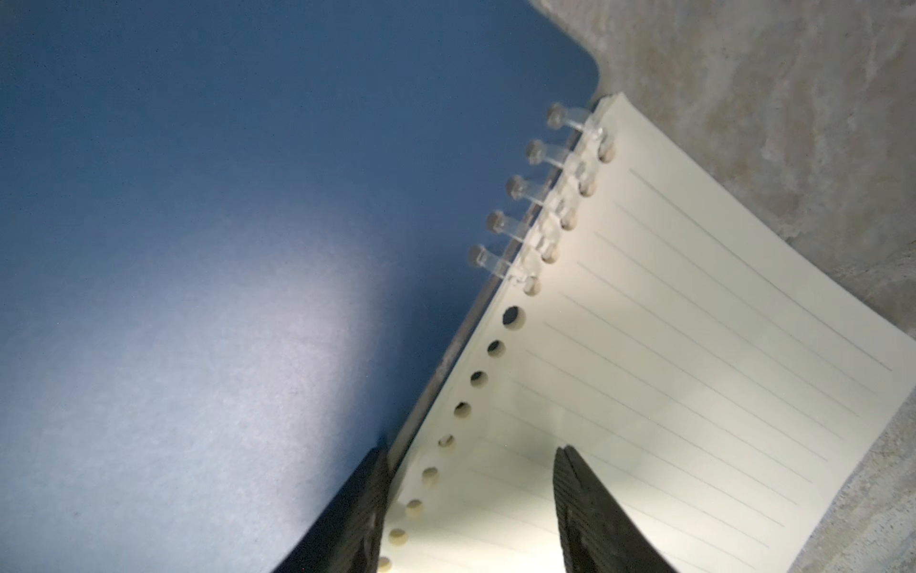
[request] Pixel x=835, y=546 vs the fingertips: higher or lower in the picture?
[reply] lower
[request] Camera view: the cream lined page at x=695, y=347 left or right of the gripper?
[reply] right
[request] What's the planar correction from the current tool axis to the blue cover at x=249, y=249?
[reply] left by 5.5 cm; up by 5.8 cm
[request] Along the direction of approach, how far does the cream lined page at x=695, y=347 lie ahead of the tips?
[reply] 2.8 cm
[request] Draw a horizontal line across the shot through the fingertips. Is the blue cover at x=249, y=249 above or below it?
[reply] above
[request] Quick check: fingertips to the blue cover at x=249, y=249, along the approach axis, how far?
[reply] 1.4 cm
